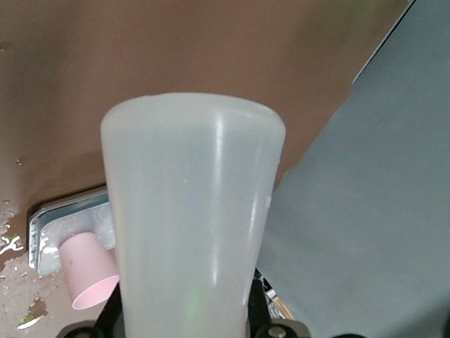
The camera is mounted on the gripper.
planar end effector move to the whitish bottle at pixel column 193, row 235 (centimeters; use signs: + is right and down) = +0, -4
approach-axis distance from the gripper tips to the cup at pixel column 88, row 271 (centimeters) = 32
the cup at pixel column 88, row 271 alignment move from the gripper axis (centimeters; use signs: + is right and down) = -15, +13
